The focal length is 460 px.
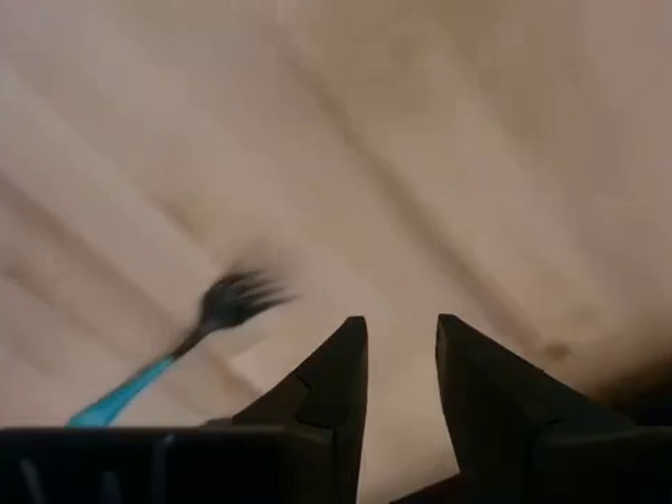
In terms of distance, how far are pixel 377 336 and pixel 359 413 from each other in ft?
0.509

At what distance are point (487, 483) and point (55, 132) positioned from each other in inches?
8.03

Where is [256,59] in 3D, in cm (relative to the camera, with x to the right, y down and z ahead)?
(-2.9, -7.2, 17.1)

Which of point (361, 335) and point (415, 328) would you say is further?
point (415, 328)

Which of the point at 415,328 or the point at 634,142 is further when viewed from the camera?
the point at 415,328

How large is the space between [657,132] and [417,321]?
0.132 m

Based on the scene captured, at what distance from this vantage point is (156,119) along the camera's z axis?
0.609 ft

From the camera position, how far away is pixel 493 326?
0.739ft

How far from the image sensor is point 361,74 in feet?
0.559

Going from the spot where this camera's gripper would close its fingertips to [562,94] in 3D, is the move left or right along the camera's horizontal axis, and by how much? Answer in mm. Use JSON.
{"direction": "right", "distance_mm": 69}

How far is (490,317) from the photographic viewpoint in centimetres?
22.2

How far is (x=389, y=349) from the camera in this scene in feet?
0.780

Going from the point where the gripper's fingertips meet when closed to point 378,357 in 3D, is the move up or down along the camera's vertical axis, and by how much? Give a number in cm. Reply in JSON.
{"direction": "down", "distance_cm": 3.8}

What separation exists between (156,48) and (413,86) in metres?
0.097

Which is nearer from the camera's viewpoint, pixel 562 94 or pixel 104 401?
pixel 562 94

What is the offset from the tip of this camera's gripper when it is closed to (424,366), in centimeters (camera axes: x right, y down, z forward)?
(3.1, 4.3, 13.4)

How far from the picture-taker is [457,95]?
171mm

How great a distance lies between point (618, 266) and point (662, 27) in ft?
0.331

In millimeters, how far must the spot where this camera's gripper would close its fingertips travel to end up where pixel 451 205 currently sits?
100

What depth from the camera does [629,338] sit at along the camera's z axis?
222mm

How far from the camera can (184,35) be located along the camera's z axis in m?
0.169

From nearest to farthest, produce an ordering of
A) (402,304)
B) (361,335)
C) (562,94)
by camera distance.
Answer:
(361,335) < (562,94) < (402,304)

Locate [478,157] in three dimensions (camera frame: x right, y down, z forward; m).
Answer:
(0.058, -0.039, 0.182)

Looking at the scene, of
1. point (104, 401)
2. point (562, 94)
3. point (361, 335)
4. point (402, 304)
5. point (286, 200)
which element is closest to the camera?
point (361, 335)

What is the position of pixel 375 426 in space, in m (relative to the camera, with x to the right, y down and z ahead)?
(0.024, 0.105, 0.270)

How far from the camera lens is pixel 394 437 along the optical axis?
0.274 meters

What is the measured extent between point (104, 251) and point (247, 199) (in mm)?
77
